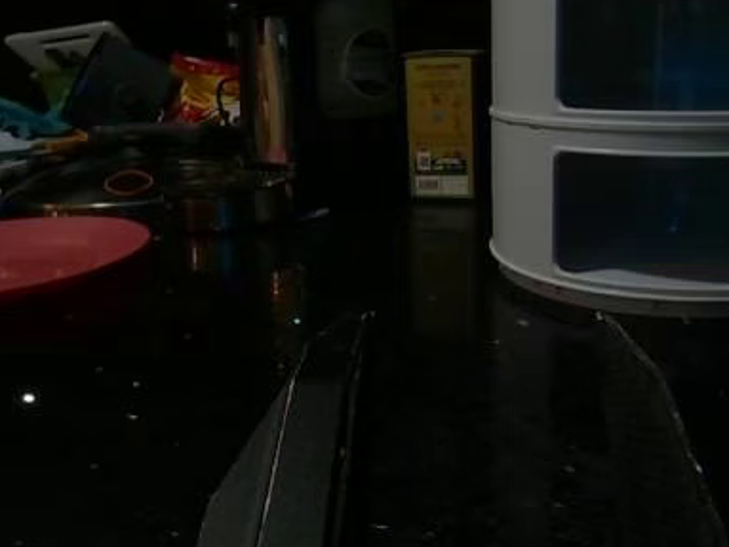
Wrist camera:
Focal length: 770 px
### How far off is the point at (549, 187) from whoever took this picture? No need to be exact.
~45 cm

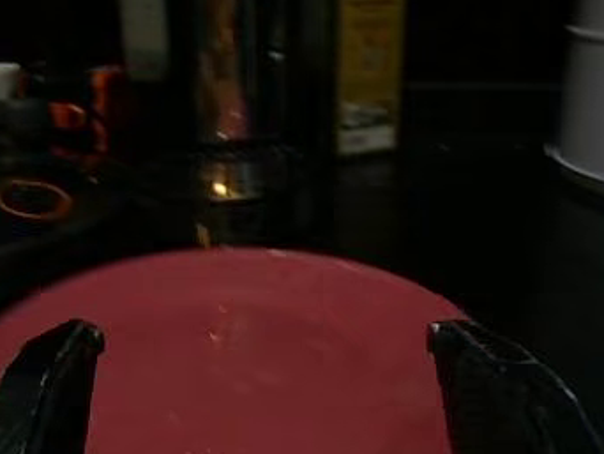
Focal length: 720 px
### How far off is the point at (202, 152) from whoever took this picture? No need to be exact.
~52 cm

